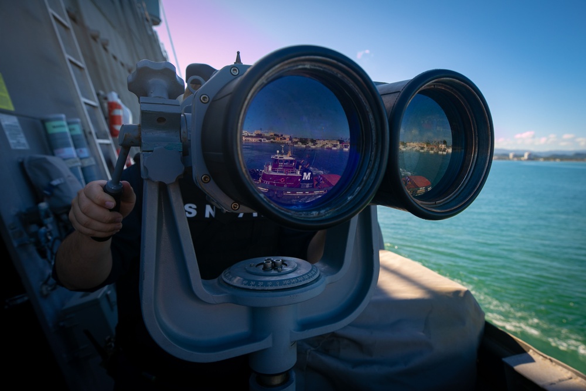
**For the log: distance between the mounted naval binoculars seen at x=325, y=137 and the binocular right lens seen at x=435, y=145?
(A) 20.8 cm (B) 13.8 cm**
(B)

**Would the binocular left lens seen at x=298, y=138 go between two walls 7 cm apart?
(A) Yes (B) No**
(B)

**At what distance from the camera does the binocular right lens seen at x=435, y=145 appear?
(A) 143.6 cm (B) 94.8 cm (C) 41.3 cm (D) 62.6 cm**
(C)

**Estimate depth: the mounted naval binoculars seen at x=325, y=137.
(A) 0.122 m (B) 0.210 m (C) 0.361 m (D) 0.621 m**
(C)

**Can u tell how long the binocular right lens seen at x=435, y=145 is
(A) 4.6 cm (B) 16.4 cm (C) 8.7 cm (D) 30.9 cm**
(B)

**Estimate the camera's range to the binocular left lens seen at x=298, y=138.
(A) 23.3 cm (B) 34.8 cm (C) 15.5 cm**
(B)

